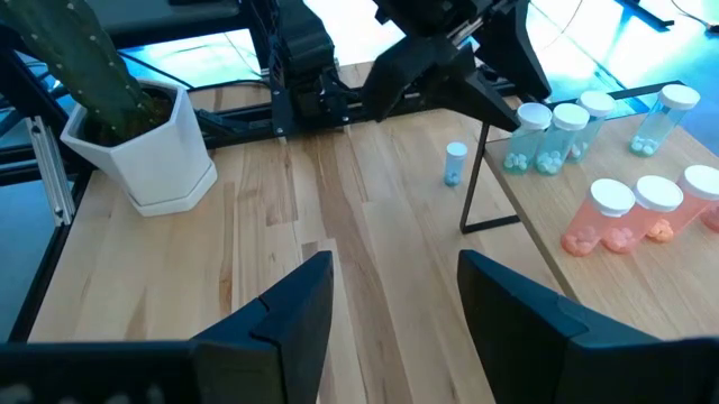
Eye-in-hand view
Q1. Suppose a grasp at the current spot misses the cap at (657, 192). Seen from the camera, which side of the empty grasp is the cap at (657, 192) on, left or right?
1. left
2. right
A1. 2

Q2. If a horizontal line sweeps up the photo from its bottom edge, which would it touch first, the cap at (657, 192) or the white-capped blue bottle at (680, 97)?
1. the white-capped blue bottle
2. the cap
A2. 2

